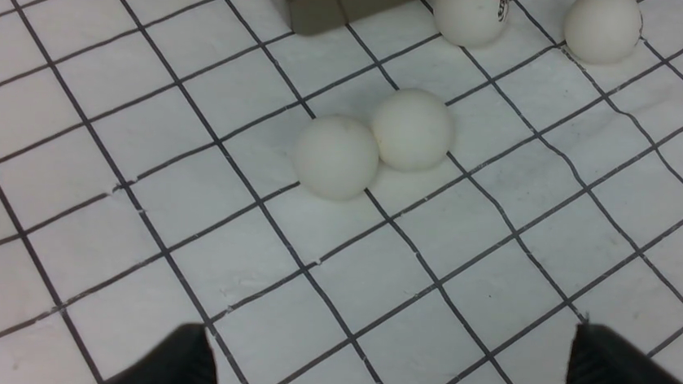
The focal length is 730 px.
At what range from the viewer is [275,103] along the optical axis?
0.372m

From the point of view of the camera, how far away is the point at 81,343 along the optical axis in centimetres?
31.1

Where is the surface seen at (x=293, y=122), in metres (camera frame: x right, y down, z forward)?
(-0.024, -0.035, 0.368)

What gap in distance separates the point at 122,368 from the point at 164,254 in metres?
0.052

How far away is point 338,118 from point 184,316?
111mm

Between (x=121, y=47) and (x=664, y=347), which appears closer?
(x=664, y=347)

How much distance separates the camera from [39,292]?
0.320 meters

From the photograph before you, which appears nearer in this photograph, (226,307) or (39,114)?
(226,307)

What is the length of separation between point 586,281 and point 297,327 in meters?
0.136

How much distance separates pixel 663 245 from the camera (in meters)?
0.351

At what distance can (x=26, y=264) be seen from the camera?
1.066ft

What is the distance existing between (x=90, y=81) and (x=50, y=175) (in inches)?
2.12

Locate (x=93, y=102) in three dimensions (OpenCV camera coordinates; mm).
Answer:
(-120, -43, 364)

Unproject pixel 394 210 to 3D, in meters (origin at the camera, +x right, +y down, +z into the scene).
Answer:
(0.025, 0.009, 0.349)

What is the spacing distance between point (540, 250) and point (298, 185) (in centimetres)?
11.9

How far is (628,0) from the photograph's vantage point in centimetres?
38.1

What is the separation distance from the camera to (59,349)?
1.016 feet

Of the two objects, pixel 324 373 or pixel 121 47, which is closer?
pixel 324 373

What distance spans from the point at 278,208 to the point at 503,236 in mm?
107

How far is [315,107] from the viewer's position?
373 mm

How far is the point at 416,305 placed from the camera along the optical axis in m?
0.328
